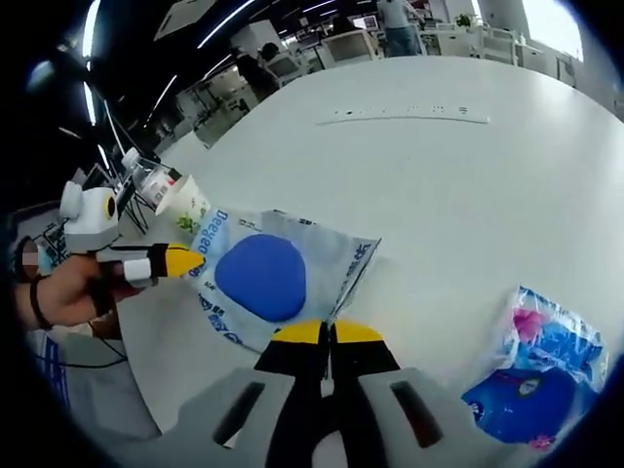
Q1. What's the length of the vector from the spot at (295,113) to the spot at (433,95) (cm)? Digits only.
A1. 30.5

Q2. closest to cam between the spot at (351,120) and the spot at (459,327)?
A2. spot at (459,327)

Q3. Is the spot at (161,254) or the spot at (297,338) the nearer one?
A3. spot at (297,338)

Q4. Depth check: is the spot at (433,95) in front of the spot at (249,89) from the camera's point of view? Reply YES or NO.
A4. YES

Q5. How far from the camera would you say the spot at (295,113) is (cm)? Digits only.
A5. 42.8

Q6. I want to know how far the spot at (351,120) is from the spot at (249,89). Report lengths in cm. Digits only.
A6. 424.8

